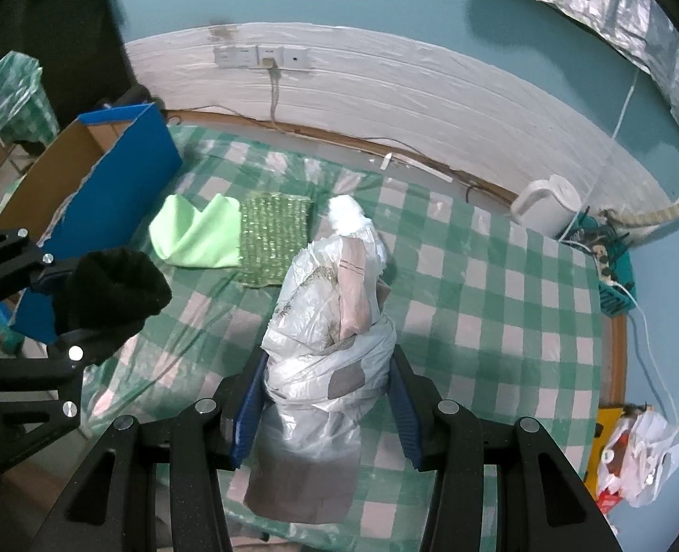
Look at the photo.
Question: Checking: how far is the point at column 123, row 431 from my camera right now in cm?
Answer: 5.4

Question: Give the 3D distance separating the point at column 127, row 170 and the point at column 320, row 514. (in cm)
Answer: 36.4

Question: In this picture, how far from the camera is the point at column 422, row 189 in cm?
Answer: 32.7

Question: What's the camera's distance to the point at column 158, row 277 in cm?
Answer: 14.3

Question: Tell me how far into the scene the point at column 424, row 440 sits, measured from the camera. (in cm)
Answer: 6.6

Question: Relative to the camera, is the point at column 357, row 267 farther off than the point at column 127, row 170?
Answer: no

